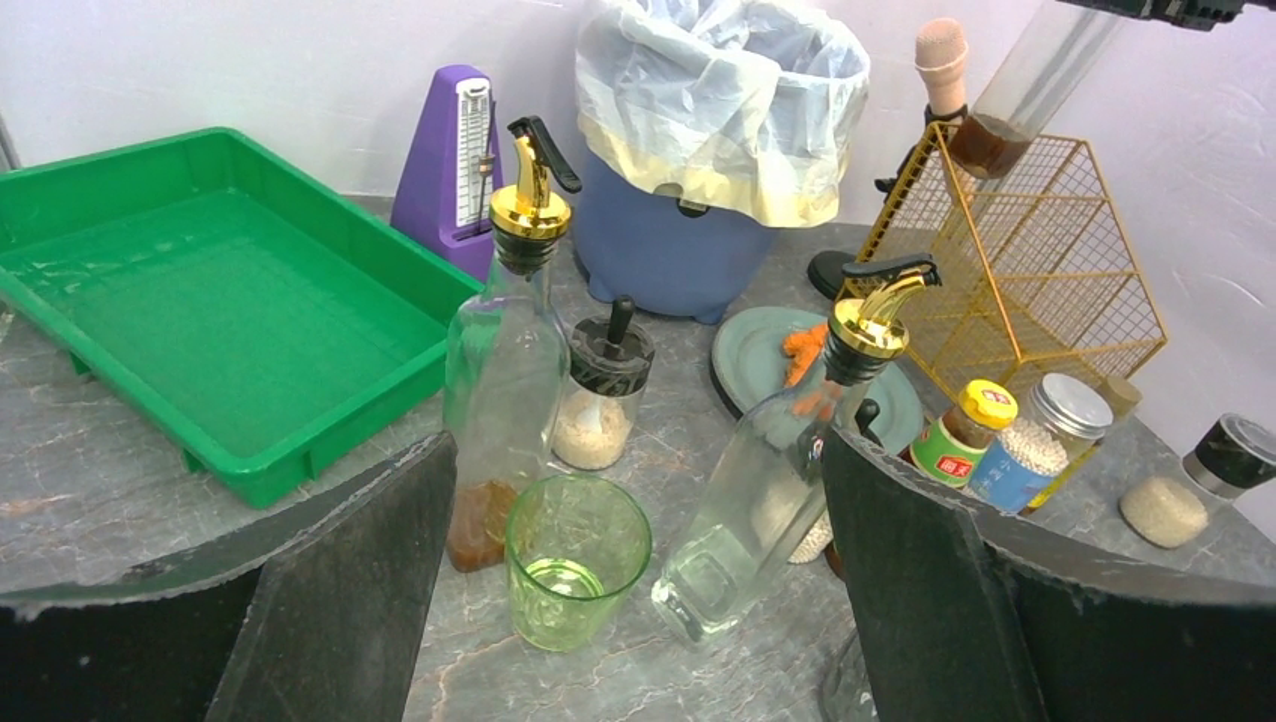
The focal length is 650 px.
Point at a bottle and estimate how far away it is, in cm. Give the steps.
Position in the image: (507, 342)
Endpoints: (449, 340), (566, 348)
Apparent size = √((566 − 449)² + (348 − 340)²) = 117 px
True size ≈ 5.8 cm
Depth = focal length × true size / apparent size = 650 × 5.8 / 117 = 32.2 cm
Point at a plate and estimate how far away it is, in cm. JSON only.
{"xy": [747, 360], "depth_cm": 65.0}
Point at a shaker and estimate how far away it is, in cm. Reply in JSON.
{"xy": [613, 349], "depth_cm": 45.6}
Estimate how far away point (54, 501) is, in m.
0.394
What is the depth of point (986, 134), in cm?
61.2
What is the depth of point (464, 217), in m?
0.585
